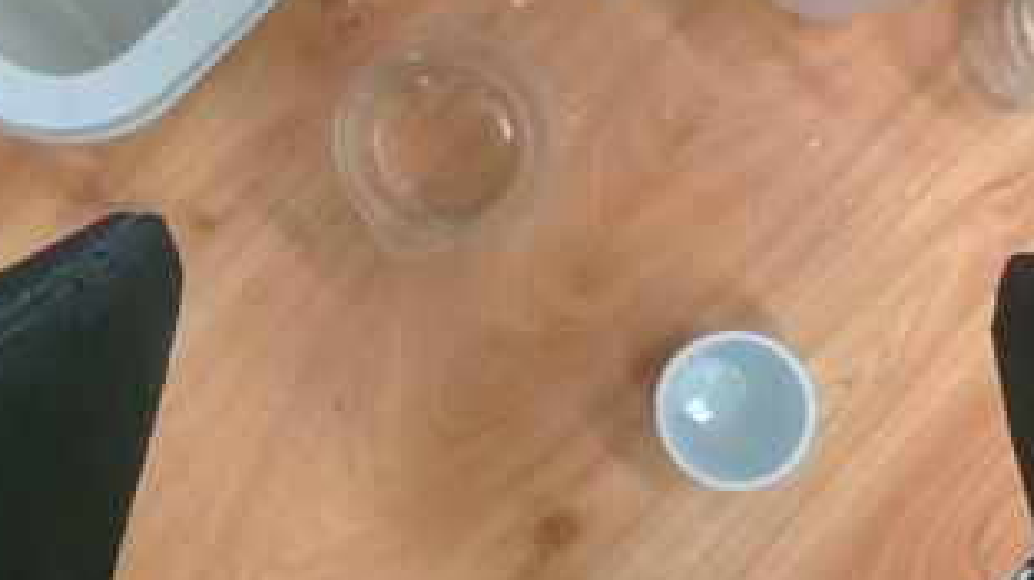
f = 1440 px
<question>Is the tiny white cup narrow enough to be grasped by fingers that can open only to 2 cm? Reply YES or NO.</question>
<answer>NO.</answer>
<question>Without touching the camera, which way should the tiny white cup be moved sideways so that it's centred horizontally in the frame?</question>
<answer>Left.</answer>
